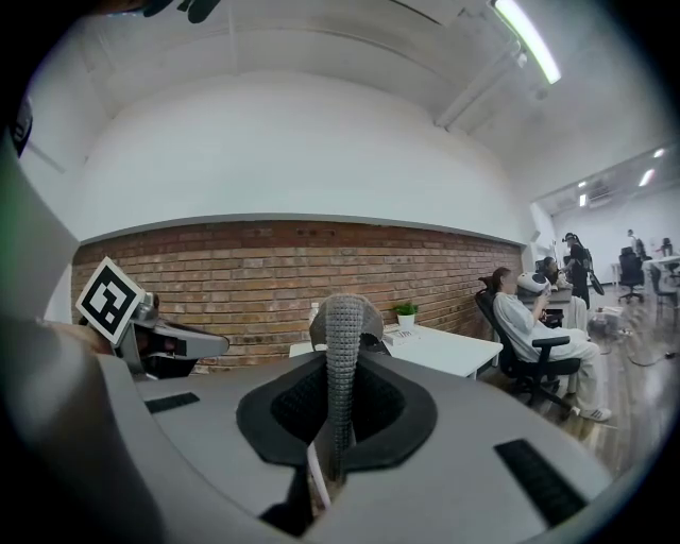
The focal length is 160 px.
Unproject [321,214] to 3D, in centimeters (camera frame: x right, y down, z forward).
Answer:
(-10.6, -29.9, 81.0)

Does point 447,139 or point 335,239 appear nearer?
point 335,239

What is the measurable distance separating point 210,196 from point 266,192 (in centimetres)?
30.4

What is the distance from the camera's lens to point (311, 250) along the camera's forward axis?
0.916 metres

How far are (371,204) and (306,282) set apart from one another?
58.6 centimetres

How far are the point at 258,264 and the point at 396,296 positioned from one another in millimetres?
870

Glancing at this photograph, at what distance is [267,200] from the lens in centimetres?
73.7

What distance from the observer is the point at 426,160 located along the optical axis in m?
1.123

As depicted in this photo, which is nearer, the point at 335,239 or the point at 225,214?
the point at 225,214

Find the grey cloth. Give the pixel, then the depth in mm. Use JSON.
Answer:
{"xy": [342, 320], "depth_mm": 85}

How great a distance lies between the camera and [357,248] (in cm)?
99.4

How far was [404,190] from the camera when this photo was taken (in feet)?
3.231

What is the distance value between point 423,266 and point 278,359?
113.6cm

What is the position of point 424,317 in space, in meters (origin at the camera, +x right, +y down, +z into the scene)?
(0.600, 0.335, 1.066)

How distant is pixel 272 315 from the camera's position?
0.812 m

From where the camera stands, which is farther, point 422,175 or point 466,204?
point 466,204

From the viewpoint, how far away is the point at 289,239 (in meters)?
0.889

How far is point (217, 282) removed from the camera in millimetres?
753
